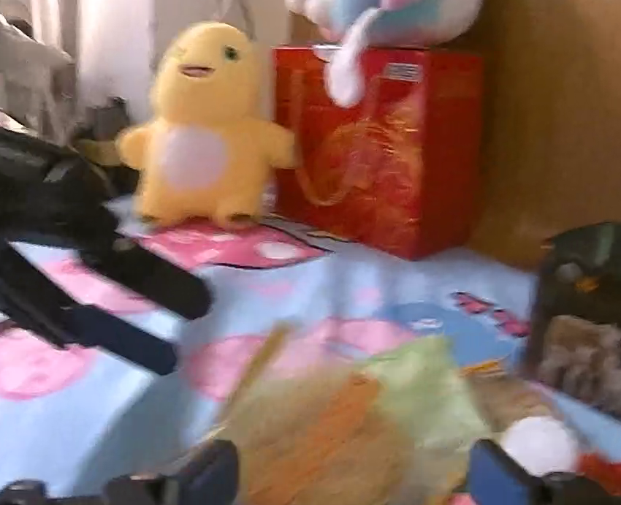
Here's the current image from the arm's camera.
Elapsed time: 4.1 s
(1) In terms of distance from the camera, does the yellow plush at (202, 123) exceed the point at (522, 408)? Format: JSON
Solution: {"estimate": true}
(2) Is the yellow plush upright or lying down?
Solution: The yellow plush is upright.
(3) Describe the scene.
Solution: A yellow plush toy and a shiny red bag or box sit on a light blue cloth with pink patterns. Black gripper parts reach in from the left, and more dark gripper tips show along the bottom edge. Near the front is a blurry clear packet with orange and green parts, with a white round object and a dark package to the right.
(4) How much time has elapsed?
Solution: 4.1 seconds
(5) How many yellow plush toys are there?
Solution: There is one yellow plush toy.
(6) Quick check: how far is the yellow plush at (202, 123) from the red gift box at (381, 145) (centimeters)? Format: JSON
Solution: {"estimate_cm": 17.5}
